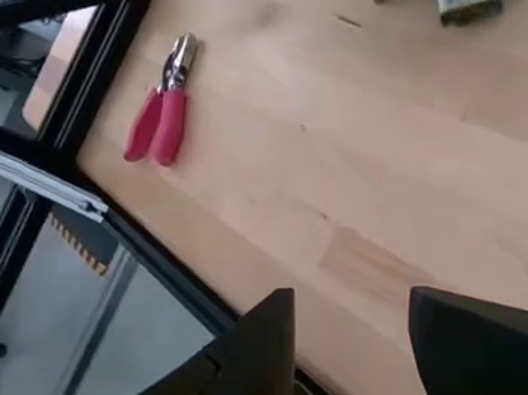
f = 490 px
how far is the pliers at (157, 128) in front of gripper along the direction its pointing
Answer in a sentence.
Counting only the direction the gripper points, the pliers at (157, 128) is ahead of the jaw tips by 39.0 cm.
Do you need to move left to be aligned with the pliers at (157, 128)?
yes
